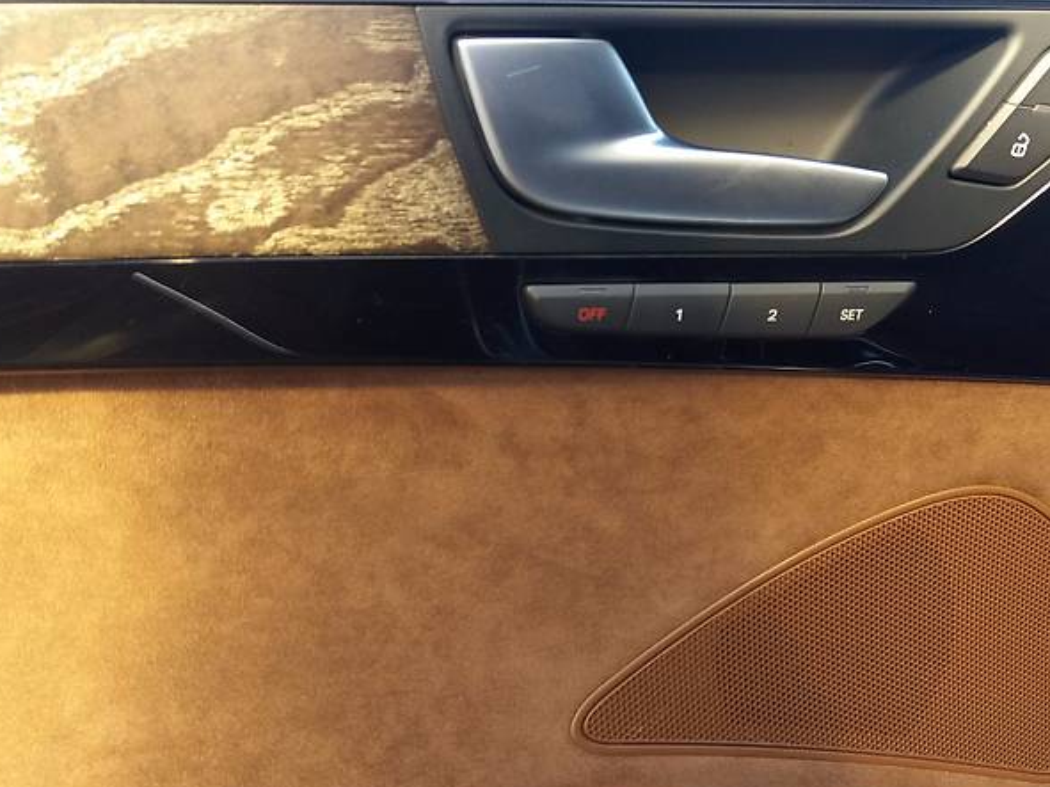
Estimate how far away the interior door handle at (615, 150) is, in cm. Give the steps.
Opposite edges: (489, 155), (889, 177)
Real span ≈ 11.6 cm
Apparent span = √((889 - 489)² + (177 - 155)²) = 401 px
Focal length ≈ 1150 px
Distance = focal length × real span / apparent span = 1150 × 11.6 / 401 = 33.3 cm
